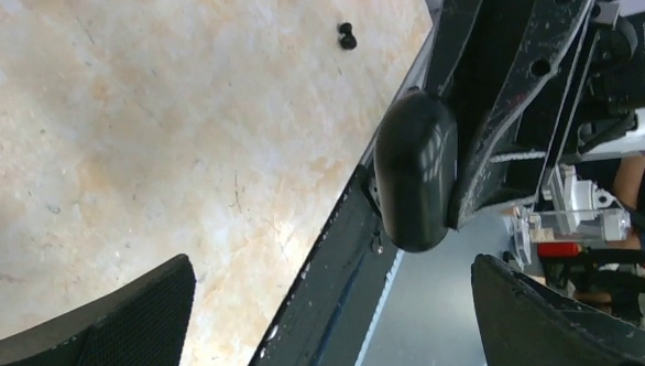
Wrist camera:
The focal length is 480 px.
How far off is the surface at column 204, row 208 from the surface at column 50, row 245? Tell me briefly.
Answer: I'd say 104 mm.
Nearer to camera: the surface at column 254, row 169, or the surface at column 41, row 30? Tell me briefly.
Answer: the surface at column 41, row 30
In this picture, how far from the camera is the surface at column 50, row 245? Tell me briefly.
Answer: It's roughly 245 mm from the lens.
depth from camera for the surface at column 226, row 326
Tell me briefly.
Answer: Depth: 336 mm.
The surface at column 605, row 234 is how far from the camera? Tell me briefly.
Answer: Roughly 979 mm from the viewpoint.
